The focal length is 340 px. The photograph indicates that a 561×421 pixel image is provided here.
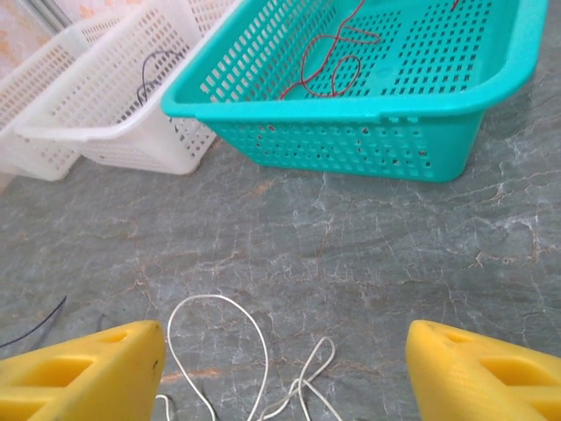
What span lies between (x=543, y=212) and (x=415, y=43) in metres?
0.235

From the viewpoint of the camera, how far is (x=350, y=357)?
211 millimetres

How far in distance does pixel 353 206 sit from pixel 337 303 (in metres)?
0.082

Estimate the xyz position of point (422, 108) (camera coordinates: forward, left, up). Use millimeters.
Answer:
(164, -66, 48)

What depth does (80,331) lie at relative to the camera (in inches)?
12.41

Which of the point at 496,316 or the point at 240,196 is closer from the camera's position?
the point at 496,316

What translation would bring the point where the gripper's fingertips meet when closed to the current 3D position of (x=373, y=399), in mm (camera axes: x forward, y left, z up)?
(99, -51, -74)

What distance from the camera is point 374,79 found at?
35.7cm

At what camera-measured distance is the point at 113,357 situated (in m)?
0.069

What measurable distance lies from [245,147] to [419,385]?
256mm

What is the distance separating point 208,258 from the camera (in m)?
0.306

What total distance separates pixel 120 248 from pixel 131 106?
0.257m

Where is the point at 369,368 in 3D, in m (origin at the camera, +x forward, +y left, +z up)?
(0.203, -0.051, -0.096)

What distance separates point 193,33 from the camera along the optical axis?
587 millimetres

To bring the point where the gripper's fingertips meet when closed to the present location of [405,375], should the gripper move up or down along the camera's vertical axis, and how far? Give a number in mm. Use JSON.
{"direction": "down", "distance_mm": 60}

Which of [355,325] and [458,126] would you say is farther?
[355,325]

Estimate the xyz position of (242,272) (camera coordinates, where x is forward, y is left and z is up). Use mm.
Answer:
(282, 34, -53)

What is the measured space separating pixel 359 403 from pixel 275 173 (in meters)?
0.211

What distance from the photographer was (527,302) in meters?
0.191

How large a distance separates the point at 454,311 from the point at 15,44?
84.1 cm

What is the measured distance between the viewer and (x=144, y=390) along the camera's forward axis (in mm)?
82

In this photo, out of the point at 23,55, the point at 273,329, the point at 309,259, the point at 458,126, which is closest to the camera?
the point at 458,126

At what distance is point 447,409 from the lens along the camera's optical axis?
0.235ft

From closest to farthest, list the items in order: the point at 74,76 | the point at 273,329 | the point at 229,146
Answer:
the point at 273,329 < the point at 229,146 < the point at 74,76

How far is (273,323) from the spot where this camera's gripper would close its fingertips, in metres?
0.158

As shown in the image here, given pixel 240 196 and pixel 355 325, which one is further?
pixel 240 196

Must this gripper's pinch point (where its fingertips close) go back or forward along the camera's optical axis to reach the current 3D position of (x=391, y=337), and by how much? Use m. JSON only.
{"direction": "forward", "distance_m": 0.115}
